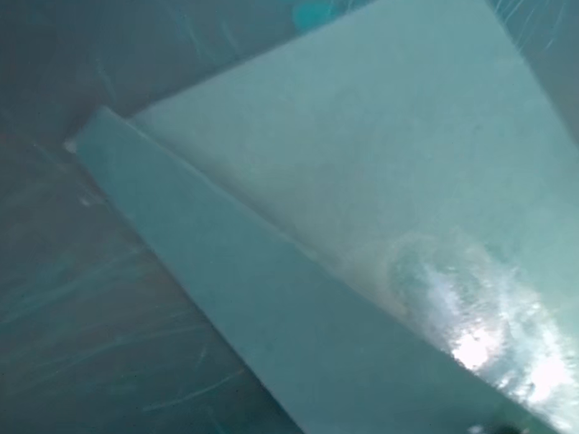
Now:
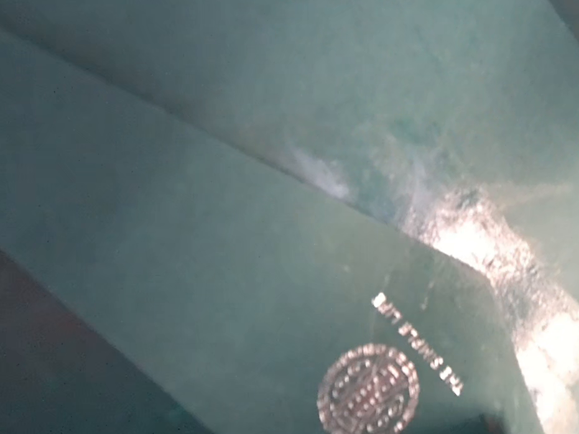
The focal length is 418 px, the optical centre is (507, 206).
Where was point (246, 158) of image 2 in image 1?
[391, 271]
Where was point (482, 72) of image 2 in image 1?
[546, 214]
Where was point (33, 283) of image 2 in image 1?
[239, 358]
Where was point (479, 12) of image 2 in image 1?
[546, 173]
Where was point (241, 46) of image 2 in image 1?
[395, 191]
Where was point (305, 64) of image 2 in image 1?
[434, 205]
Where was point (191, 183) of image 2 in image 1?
[354, 287]
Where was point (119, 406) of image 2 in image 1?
out of view
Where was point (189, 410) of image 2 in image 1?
out of view
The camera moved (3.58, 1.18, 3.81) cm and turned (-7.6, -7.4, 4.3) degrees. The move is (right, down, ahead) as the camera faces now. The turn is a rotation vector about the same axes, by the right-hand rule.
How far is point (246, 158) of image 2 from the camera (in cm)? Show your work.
Match in image 1: (391, 271)
Lens distortion: small
Without the rotation = (391, 271) rotated by (7.6, 7.4, -4.3) degrees = (451, 220)
Shift in x = 451 - 246 = 205 px
Pixels from centre = 451 - 507 = -56 px
Depth = (focal length × move right - pixels from centre × move ahead) / shift = (418 × 3.58 - (-56) × 3.81) / 205 = (1496.44 - (-213.36)) / 205 = 1709.8 / 205 = 8.3 cm
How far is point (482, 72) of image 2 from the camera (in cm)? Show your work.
Match in image 1: (546, 214)
Lens distortion: small, but non-square pixels can throw off triangulation
Estimated depth ≈ 9.6 cm
